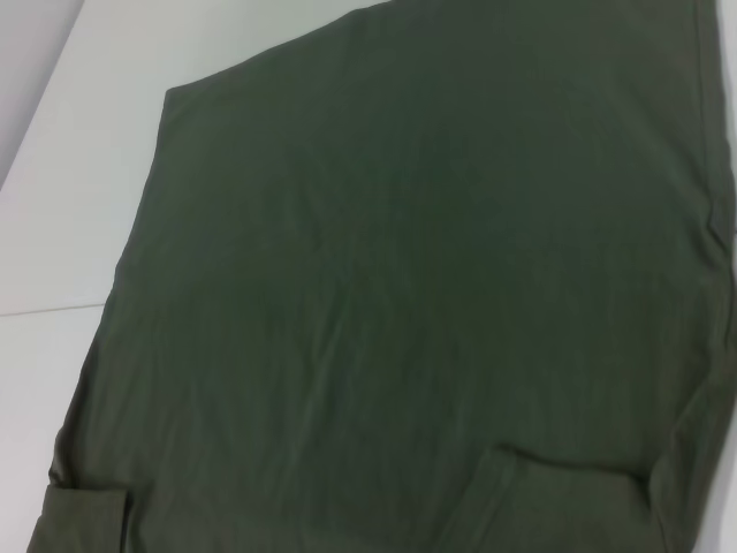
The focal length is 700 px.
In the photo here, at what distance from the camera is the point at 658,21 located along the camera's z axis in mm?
457

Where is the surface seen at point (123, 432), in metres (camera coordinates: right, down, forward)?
(-0.199, 0.121, 0.555)

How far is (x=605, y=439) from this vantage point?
355 mm

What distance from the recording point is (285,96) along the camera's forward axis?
64.7 centimetres

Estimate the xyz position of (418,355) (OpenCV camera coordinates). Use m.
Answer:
(0.027, 0.048, 0.438)

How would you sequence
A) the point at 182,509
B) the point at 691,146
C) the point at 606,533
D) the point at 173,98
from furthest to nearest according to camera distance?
the point at 173,98
the point at 182,509
the point at 691,146
the point at 606,533

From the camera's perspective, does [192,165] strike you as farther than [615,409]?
Yes

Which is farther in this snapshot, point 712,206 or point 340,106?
point 340,106

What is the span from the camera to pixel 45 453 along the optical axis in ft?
1.98

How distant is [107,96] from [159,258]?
1.029 ft

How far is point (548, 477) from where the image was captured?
1.184 ft

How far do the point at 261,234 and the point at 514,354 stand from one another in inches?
10.12

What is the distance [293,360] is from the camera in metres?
0.49

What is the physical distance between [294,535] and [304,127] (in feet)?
1.12

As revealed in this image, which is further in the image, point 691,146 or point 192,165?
point 192,165

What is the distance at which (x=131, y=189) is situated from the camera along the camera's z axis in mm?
720

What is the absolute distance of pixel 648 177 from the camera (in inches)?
16.02

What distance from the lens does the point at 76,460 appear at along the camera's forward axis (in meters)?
0.57

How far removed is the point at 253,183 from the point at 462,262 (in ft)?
0.79

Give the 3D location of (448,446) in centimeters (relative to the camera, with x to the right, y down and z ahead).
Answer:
(4.2, 9.6, 40.0)

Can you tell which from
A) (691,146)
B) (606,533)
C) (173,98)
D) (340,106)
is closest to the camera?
(606,533)

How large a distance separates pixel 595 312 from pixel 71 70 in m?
0.81

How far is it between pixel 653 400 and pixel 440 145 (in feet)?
0.80
